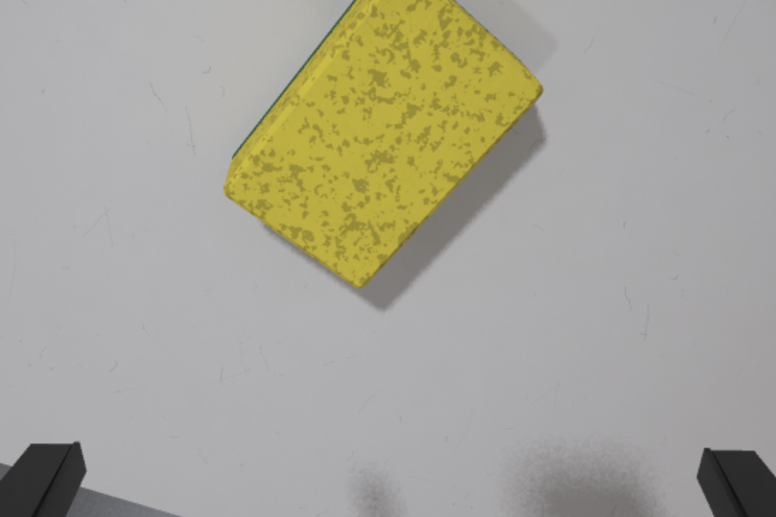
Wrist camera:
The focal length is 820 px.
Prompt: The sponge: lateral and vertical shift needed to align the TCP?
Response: left: 4 millimeters, up: 5 millimeters

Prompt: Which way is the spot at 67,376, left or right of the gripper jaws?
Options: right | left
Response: left

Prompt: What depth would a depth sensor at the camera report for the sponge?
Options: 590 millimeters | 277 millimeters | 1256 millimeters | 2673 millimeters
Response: 277 millimeters

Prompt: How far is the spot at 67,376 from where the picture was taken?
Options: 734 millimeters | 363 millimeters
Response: 363 millimeters

